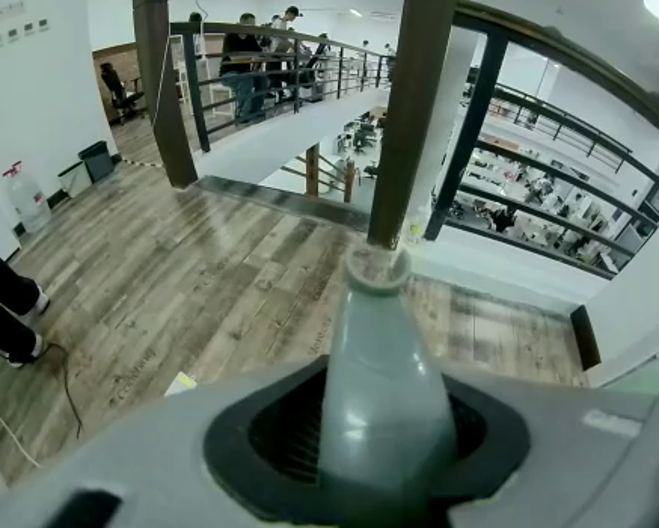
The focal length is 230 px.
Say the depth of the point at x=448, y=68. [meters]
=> 0.617 meters.
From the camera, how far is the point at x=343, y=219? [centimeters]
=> 127.8 centimeters.
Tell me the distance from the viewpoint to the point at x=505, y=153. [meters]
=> 0.623 meters.
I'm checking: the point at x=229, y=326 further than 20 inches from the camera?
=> Yes.
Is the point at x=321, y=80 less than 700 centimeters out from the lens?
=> Yes.
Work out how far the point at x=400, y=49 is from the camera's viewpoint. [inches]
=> 19.8 inches.
